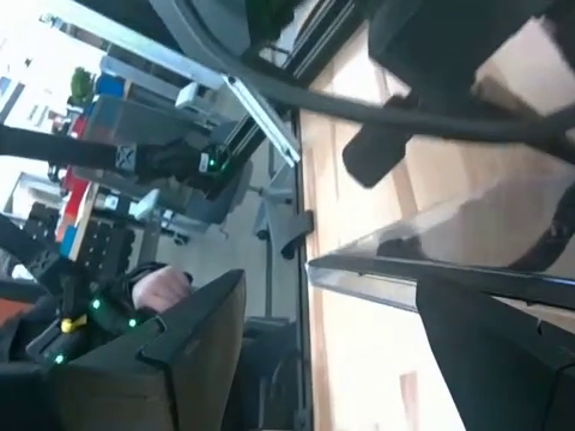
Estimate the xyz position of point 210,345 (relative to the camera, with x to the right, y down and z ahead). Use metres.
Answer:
(-0.015, 0.025, 0.076)

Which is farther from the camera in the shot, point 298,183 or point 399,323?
point 298,183

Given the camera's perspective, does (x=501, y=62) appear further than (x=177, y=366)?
Yes

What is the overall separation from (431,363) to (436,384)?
0.43 inches

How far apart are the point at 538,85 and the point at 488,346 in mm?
185

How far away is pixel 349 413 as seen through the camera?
247mm

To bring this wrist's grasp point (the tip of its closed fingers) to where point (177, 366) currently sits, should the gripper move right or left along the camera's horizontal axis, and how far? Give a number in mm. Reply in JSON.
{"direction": "left", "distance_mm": 31}

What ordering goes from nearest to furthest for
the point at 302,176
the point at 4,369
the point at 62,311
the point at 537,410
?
the point at 4,369, the point at 537,410, the point at 62,311, the point at 302,176

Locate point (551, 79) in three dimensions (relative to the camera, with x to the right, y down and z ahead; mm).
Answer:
(136, -70, 195)

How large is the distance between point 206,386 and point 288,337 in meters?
0.258

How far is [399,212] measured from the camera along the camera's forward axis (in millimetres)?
259

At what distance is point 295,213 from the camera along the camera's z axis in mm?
366

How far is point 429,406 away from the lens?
7.97 inches

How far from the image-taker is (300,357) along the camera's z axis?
0.304 metres

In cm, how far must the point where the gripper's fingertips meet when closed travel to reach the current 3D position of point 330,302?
19.0

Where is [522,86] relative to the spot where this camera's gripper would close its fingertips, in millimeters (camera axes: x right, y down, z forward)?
(115, -90, 100)

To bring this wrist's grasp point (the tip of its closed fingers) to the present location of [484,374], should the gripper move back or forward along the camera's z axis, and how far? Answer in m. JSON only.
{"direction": "back", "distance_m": 0.034}

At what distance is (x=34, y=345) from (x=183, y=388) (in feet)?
0.960

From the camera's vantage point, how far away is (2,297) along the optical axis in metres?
0.409

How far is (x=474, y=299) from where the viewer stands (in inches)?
3.25

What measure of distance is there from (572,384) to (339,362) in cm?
22.7

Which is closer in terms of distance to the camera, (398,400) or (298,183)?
(398,400)

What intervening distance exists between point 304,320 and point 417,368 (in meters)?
0.114

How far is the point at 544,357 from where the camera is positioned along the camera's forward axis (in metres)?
0.059

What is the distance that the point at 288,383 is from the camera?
12.03 inches

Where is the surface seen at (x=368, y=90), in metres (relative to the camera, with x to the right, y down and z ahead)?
(0.069, -0.106, 0.329)

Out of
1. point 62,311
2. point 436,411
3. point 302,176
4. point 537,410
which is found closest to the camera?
point 537,410
